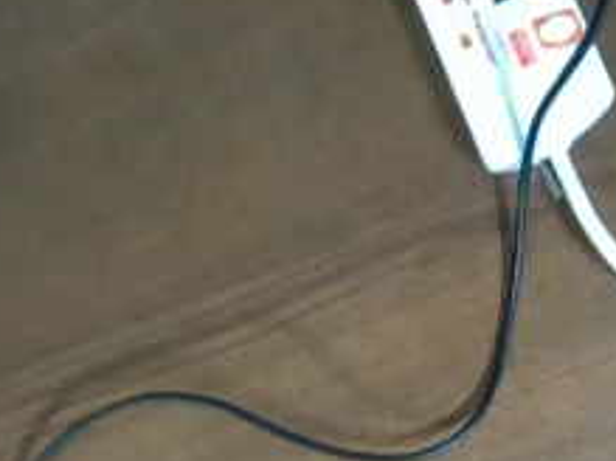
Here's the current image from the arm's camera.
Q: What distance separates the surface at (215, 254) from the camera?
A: Close to 46.2 cm.
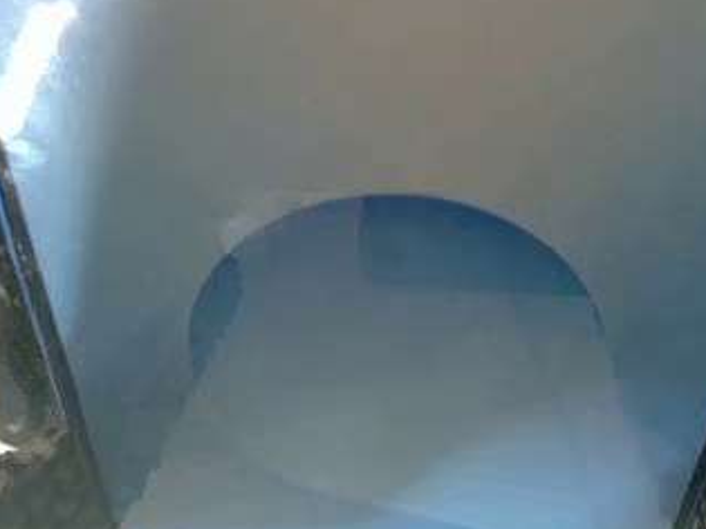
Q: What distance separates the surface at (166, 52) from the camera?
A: Close to 6.0 cm.
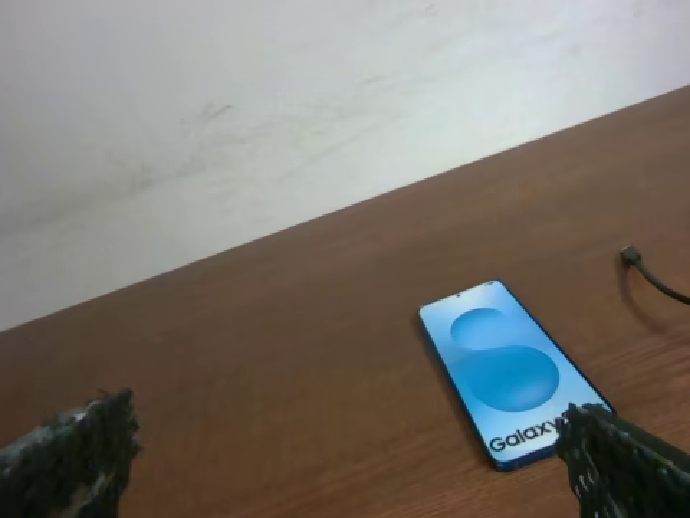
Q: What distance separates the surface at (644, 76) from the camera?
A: Close to 60.6 cm.
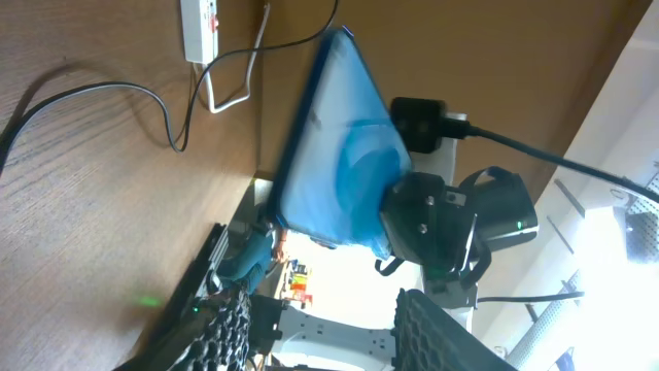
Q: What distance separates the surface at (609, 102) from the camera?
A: Close to 235.8 cm.
